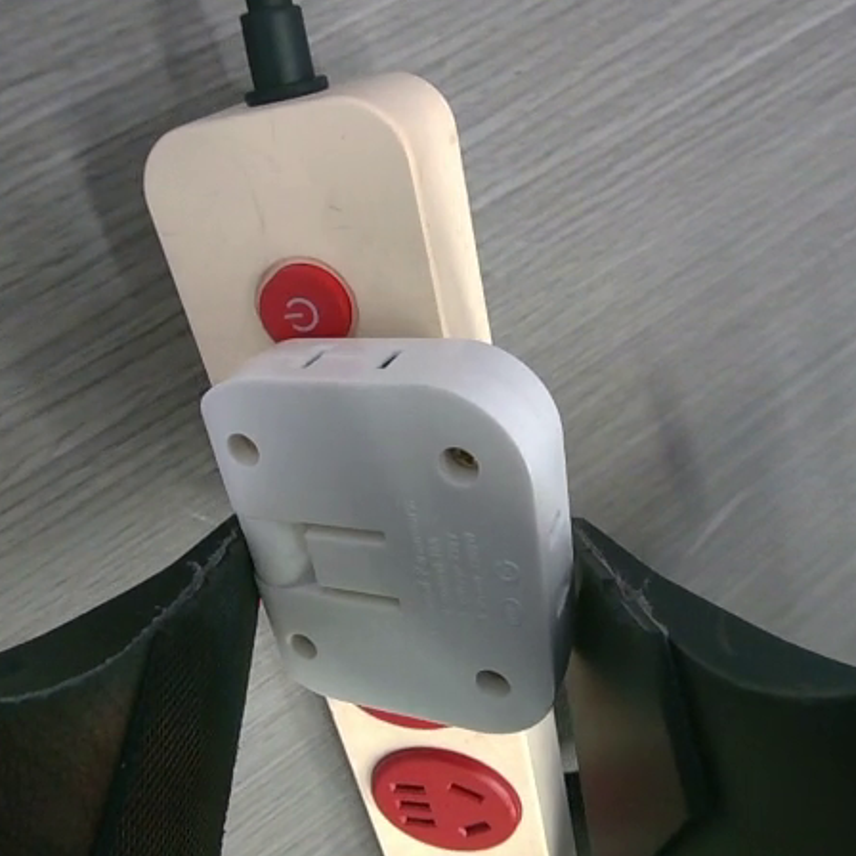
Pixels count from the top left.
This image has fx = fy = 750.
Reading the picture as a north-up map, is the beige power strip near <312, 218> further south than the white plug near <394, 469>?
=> no
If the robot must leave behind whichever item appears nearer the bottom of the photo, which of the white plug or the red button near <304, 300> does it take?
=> the red button
